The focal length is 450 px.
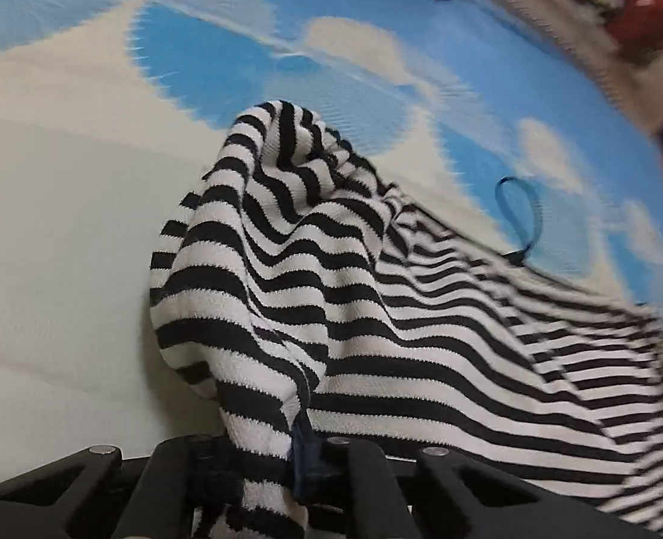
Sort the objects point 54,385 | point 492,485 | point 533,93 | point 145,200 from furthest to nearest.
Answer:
point 533,93 > point 145,200 > point 54,385 > point 492,485

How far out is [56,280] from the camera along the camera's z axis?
185 mm

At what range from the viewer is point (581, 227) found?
1.626 ft

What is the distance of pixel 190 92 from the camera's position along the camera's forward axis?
0.29 metres

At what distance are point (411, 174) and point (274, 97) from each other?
4.97 inches

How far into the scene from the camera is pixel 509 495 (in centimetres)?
7.7

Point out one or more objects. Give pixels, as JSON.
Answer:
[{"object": "striped garment", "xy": [403, 320]}]

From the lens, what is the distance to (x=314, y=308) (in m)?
0.17

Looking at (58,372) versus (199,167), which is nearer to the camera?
(58,372)

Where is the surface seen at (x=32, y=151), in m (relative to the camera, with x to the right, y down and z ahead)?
(-0.169, -0.073, 0.208)

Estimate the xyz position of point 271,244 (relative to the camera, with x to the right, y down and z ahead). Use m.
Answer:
(-0.025, -0.011, 0.184)

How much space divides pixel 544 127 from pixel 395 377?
1.919 feet

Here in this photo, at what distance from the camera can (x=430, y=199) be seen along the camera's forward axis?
14.01 inches

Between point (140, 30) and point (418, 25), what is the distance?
42.0cm

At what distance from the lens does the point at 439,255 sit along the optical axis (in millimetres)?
282

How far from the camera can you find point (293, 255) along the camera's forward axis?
18.2 centimetres

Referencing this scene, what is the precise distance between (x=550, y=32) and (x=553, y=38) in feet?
0.25

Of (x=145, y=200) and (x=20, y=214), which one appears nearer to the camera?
(x=20, y=214)
